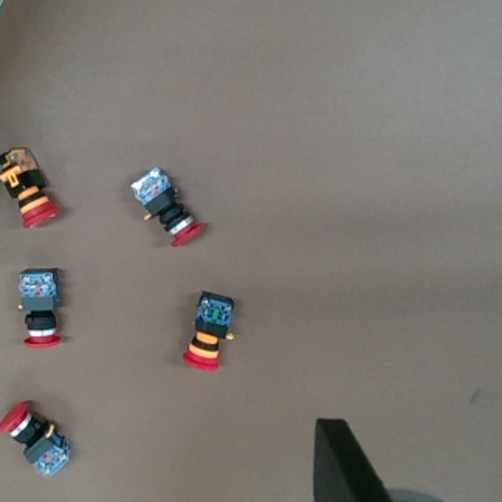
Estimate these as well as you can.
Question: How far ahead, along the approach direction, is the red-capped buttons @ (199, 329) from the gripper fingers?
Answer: ~44.0 cm

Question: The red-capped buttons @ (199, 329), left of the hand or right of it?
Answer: right

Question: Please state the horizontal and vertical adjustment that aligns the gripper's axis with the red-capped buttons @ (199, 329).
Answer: right by 3.4 cm, down by 8.0 cm

